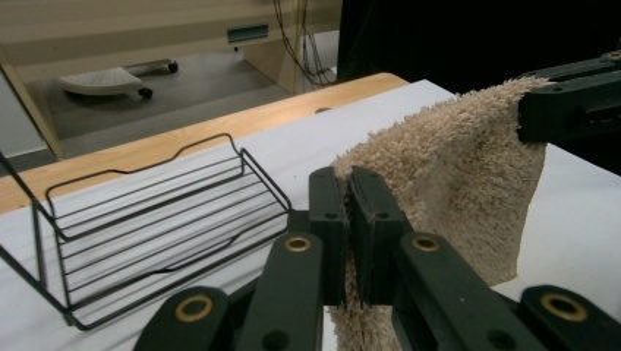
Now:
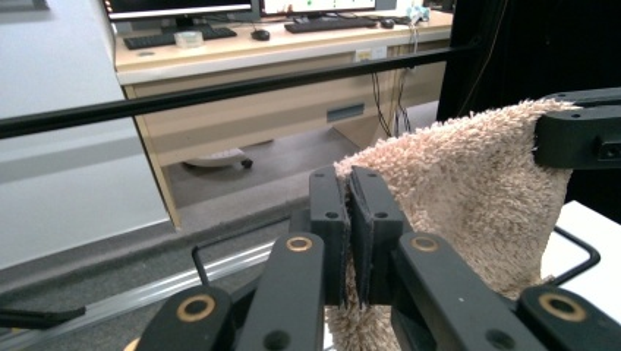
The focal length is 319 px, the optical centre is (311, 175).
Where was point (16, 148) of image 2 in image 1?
out of view
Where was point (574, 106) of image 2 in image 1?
moved
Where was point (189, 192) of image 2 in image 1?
[75, 123]
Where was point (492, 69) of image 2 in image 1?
out of view
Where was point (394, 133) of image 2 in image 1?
[303, 61]
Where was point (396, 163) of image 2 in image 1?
moved
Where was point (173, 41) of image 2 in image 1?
out of view
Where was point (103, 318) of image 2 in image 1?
out of view
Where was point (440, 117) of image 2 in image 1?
[342, 40]
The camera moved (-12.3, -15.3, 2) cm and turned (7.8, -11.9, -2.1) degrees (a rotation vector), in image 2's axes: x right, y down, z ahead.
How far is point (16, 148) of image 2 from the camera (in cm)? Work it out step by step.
Same point in image 1: out of view, so can't triangulate
Depth ≈ 101.5 cm
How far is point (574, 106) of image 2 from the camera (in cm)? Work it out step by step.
Same point in image 1: it moved, so can't triangulate
Depth ≈ 13.3 cm
